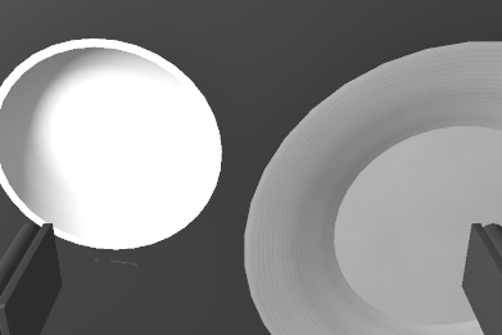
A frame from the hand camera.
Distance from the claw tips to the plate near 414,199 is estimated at 10.8 centimetres.
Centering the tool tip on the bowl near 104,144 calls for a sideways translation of 6.1 centimetres to the left.
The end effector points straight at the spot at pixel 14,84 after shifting 8.7 centimetres to the left and 2.2 centimetres up.
